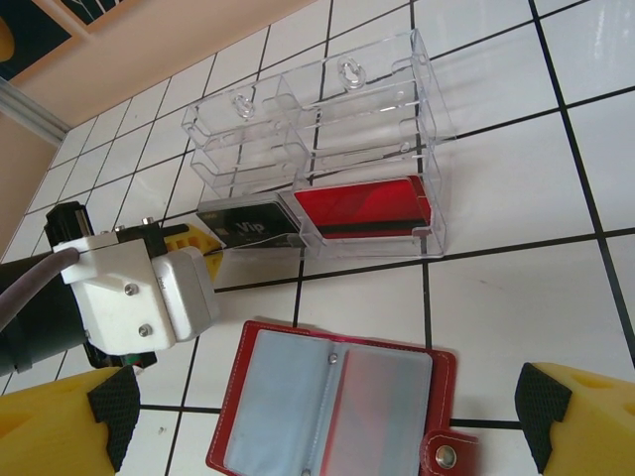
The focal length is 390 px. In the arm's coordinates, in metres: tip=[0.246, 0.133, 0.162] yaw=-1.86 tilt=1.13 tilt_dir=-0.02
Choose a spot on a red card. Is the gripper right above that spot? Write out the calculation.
Red card: pixel (367, 206)
Going straight down, the gripper lands at: (466, 447)
Error right in the image: about -0.026 m
Error up in the image: about 0.143 m
Image right, in the arm's axes = (cos(yaw), sin(yaw)) = (cos(-1.86), sin(-1.86)) = (-0.285, -0.958)
Image up, in the arm's axes = (-sin(yaw), cos(yaw)) = (0.958, -0.285)
Move = error right * image right + error up * image up = -0.026 * (-0.285, -0.958) + 0.143 * (0.958, -0.285) = (0.144, -0.016) m
Target = tip + move = (0.246, 0.133) + (0.144, -0.016) = (0.390, 0.117) m
Length of the move = sqrt(0.144^2 + (-0.016)^2) = 0.145 m
Lined up (within 0.02 m)? 0.145 >= 0.02, so no
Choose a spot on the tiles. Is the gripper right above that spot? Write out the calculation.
Tiles: pixel (496, 288)
Going straight down, the gripper lands at: (466, 447)
Error right in the image: about 0.035 m
Error up in the image: about 0.083 m
Image right, in the arm's axes = (cos(yaw), sin(yaw)) = (cos(-1.86), sin(-1.86)) = (-0.285, -0.958)
Image up, in the arm's axes = (-sin(yaw), cos(yaw)) = (0.958, -0.285)
Move = error right * image right + error up * image up = 0.035 * (-0.285, -0.958) + 0.083 * (0.958, -0.285) = (0.070, -0.057) m
Target = tip + move = (0.246, 0.133) + (0.070, -0.057) = (0.316, 0.076) m
Length of the move = sqrt(0.070^2 + (-0.057)^2) = 0.090 m
Lined up (within 0.02 m)? 0.090 >= 0.02, so no
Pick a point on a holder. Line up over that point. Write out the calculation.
Holder: pixel (288, 407)
Going straight down, the gripper lands at: (466, 447)
Error right in the image: about -0.107 m
Error up in the image: about 0.030 m
Image right, in the arm's axes = (cos(yaw), sin(yaw)) = (cos(-1.86), sin(-1.86)) = (-0.285, -0.958)
Image up, in the arm's axes = (-sin(yaw), cos(yaw)) = (0.958, -0.285)
Move = error right * image right + error up * image up = -0.107 * (-0.285, -0.958) + 0.030 * (0.958, -0.285) = (0.059, 0.094) m
Target = tip + move = (0.246, 0.133) + (0.059, 0.094) = (0.305, 0.227) m
Length of the move = sqrt(0.059^2 + 0.094^2) = 0.111 m
Already lined up (within 0.02 m)? 0.111 >= 0.02, so no
